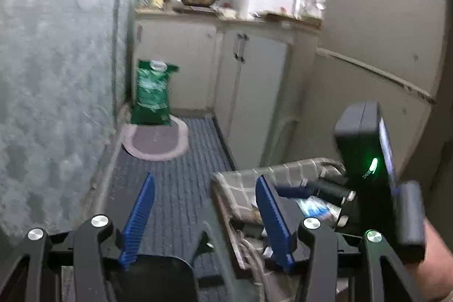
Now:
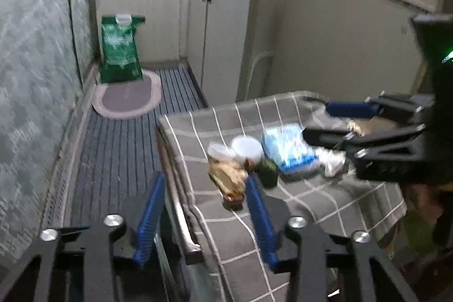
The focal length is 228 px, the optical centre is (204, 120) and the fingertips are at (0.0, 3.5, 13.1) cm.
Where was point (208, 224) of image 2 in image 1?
[254, 251]
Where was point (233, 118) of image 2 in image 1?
[270, 178]
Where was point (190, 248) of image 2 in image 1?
[243, 267]
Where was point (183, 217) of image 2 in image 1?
[236, 246]
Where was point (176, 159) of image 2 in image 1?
[231, 207]
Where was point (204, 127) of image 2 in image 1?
[249, 184]
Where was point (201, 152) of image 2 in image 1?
[246, 202]
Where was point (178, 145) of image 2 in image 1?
[233, 197]
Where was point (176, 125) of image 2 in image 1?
[228, 181]
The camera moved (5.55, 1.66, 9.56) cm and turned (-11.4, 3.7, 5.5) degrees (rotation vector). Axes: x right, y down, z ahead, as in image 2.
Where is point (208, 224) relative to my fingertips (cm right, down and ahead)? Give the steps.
Same point in image 1: (254, 251)
Lens distortion: too large to triangulate
Depth by eye ≈ 17.5 cm
Right of the camera ≈ 0.3 cm
Down from the camera ≈ 8.7 cm
From the fingertips = (right, down, depth) − fingertips = (0.3, 8.7, 17.5) − (0.0, 3.5, 13.1) = (0.3, 5.2, 4.4) cm
Between the fingers? no
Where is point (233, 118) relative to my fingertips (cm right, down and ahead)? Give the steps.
Same point in image 1: (270, 178)
Lens distortion: too large to triangulate
Depth by eye ≈ 30.5 cm
Right of the camera = (x − centre x) × depth / focal length = (233 − 204) × 30.5 / 228 = 3.9 cm
Down from the camera = (y − centre y) × depth / focal length = (118 − 120) × 30.5 / 228 = -0.3 cm
From the fingertips = (right, down, depth) − fingertips = (3.9, -0.3, 30.5) − (0.0, 3.5, 13.1) = (3.9, -3.8, 17.4) cm
Between the fingers? no
